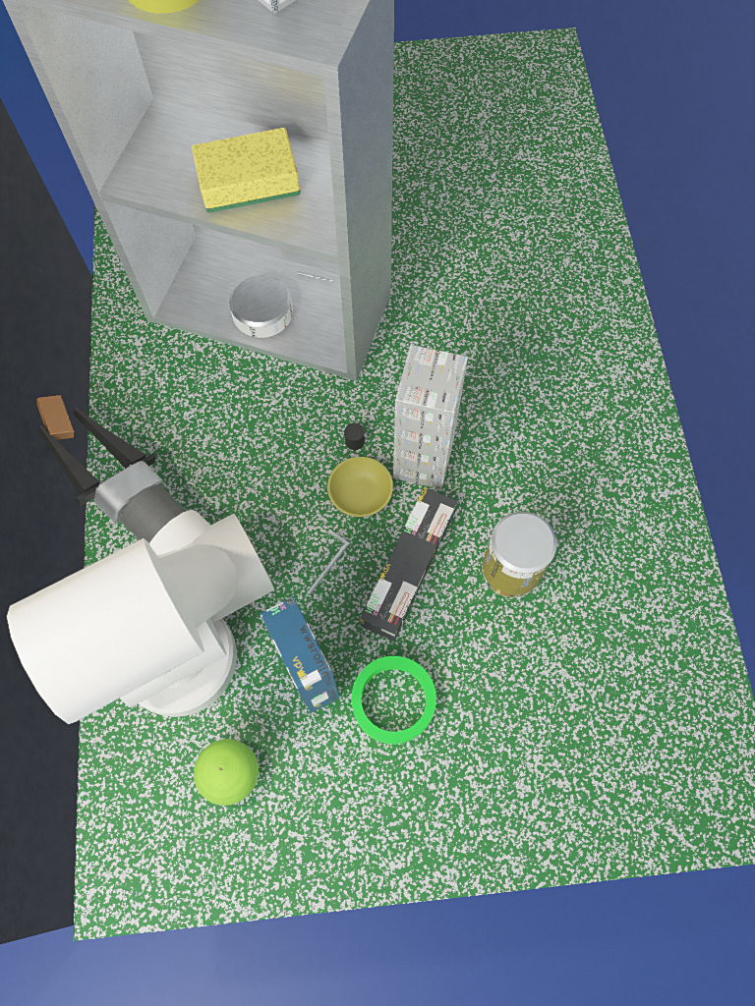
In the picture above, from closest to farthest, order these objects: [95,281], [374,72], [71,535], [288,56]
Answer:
[288,56] < [374,72] < [95,281] < [71,535]

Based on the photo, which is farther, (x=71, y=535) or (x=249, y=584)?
(x=71, y=535)

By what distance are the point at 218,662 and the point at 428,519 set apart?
0.997 feet

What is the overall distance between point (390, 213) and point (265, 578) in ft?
1.57

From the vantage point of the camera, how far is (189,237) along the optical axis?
1.22m

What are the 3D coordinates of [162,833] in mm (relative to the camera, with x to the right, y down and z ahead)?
(-241, 370, 946)

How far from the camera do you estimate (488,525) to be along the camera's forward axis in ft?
3.55

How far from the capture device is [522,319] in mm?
1197

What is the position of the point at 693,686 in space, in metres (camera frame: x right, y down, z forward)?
(0.375, 0.218, 1.002)

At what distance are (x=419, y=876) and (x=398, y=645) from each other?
0.843 ft

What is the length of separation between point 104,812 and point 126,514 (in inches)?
13.38

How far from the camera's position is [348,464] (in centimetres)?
109.3

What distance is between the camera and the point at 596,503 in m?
1.09

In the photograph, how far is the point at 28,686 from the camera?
1312mm

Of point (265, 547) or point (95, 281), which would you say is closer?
point (265, 547)

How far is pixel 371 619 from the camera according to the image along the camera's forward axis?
3.271 ft

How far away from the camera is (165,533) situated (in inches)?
38.29
